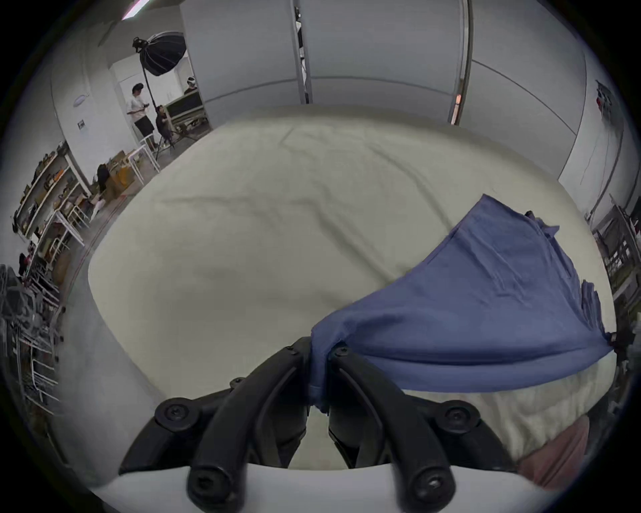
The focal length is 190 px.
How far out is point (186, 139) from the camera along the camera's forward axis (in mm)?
2441

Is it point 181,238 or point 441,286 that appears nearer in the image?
point 441,286

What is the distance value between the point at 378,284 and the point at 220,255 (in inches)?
8.91

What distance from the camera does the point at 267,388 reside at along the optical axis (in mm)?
60

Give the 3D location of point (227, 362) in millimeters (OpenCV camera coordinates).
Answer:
(-108, 122, 180)

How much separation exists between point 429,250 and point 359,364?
0.716 feet

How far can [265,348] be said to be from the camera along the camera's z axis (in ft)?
0.628

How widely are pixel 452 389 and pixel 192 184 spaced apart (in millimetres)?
621

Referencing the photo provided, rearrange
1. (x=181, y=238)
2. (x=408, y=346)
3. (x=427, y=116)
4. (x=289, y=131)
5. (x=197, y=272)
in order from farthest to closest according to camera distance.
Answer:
(x=427, y=116), (x=289, y=131), (x=181, y=238), (x=197, y=272), (x=408, y=346)

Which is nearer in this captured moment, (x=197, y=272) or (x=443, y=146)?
(x=197, y=272)

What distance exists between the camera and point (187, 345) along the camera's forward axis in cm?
18.9

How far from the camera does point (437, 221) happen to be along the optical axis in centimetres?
26.5

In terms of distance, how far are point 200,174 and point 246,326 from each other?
435mm

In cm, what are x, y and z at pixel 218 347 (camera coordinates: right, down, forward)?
(-12.3, 10.8, 18.9)

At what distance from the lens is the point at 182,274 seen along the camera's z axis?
0.814 ft

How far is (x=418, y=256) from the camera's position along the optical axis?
235 millimetres

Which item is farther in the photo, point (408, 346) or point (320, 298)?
point (320, 298)

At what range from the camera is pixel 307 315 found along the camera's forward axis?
0.686ft

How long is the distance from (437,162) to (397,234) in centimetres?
28.6

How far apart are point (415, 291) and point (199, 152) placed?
758 millimetres

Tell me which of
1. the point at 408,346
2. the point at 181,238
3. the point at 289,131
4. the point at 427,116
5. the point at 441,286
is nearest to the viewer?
the point at 408,346

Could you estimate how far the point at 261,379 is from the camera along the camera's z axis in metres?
0.064

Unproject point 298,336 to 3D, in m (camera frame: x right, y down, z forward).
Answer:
(-0.024, 0.087, 0.197)
